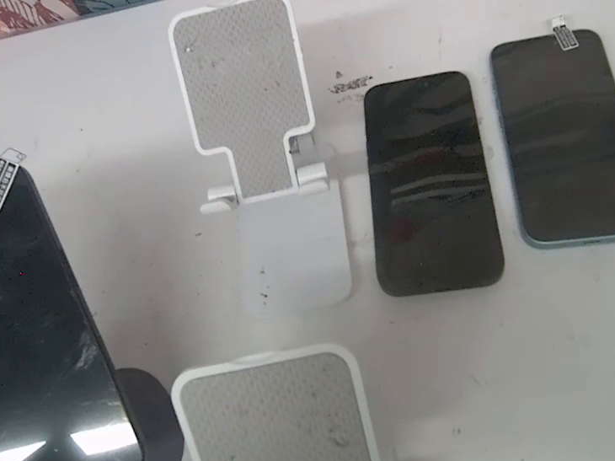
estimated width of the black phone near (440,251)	2.8 inches
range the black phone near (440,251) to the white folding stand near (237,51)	5.9 inches
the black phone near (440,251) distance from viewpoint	12.8 inches
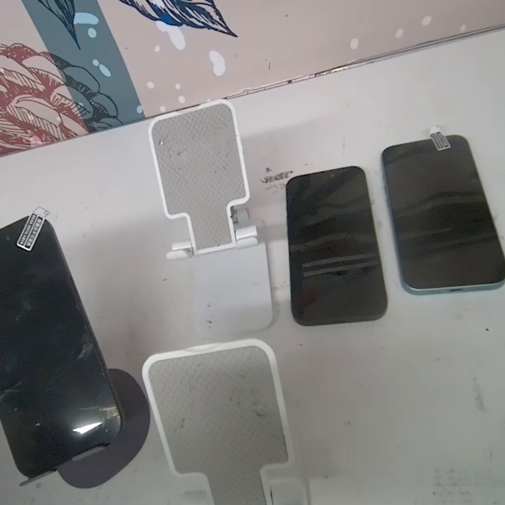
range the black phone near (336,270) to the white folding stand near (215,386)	6.9 inches
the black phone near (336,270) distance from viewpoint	12.9 inches
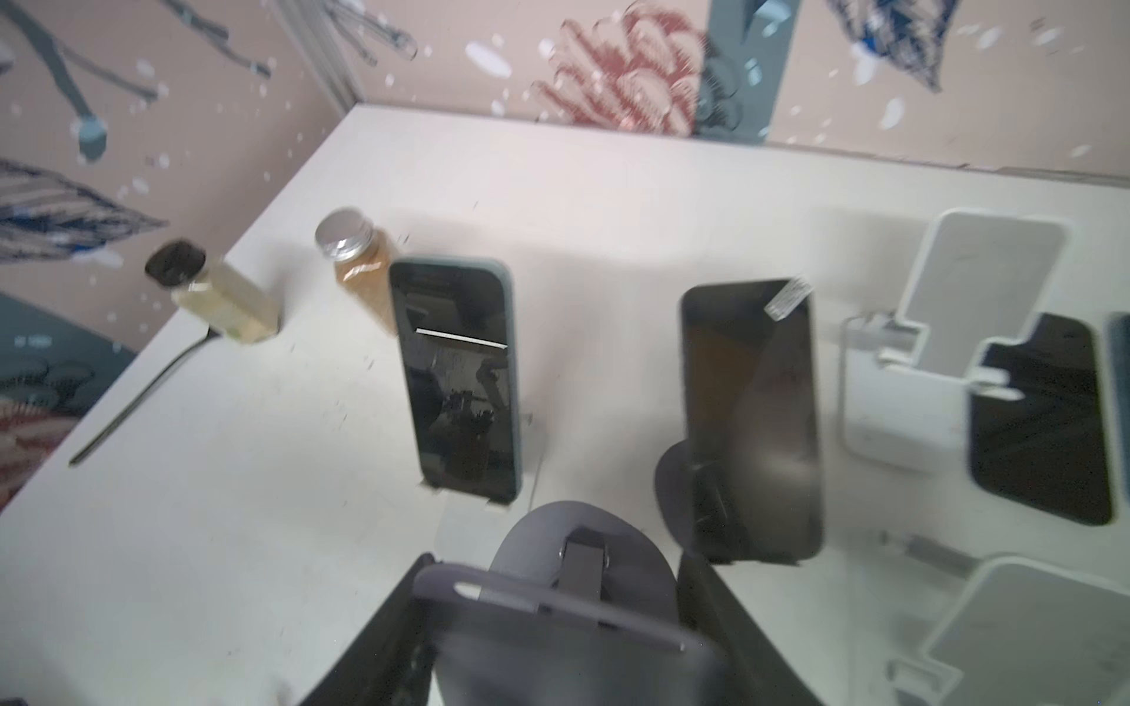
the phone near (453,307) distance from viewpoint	8.3 inches
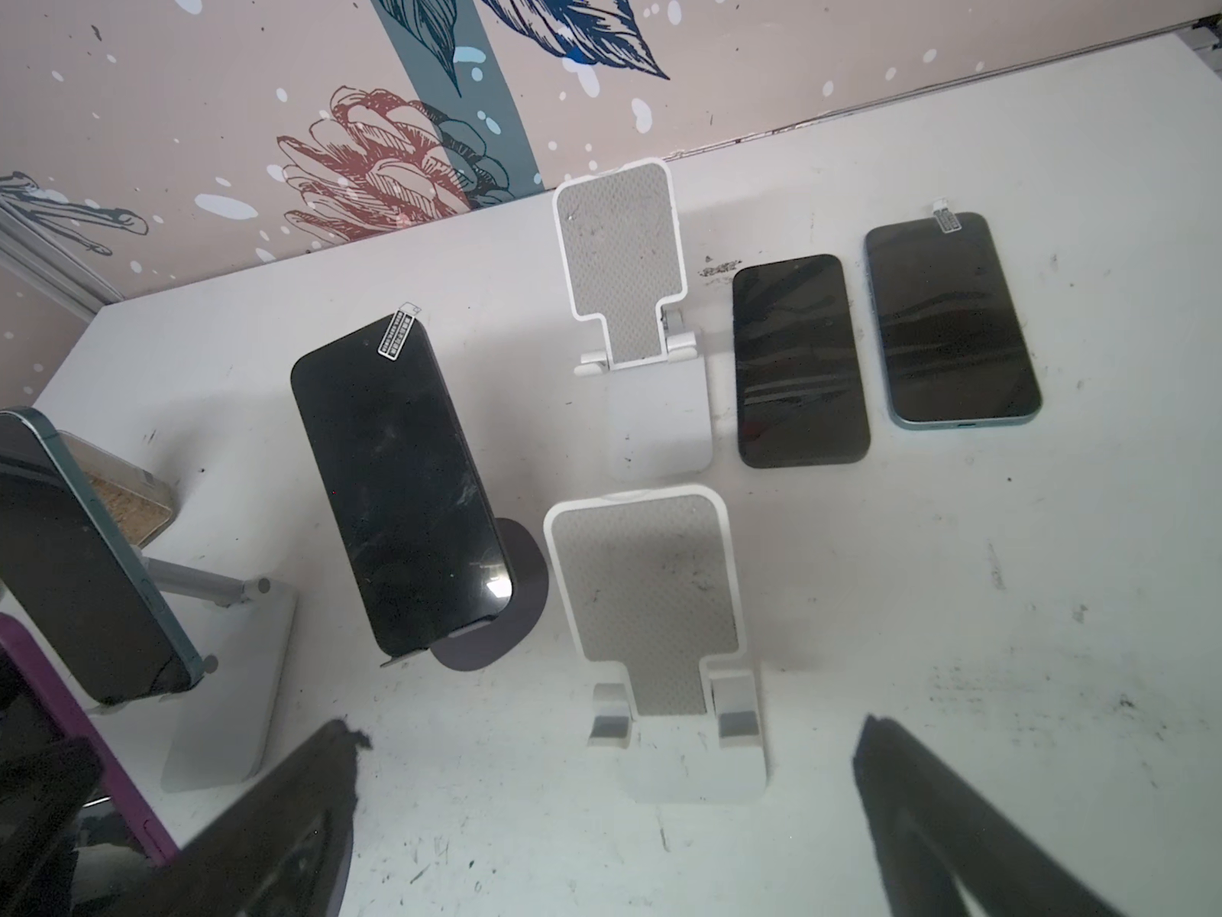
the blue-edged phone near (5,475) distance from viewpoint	9.1 inches
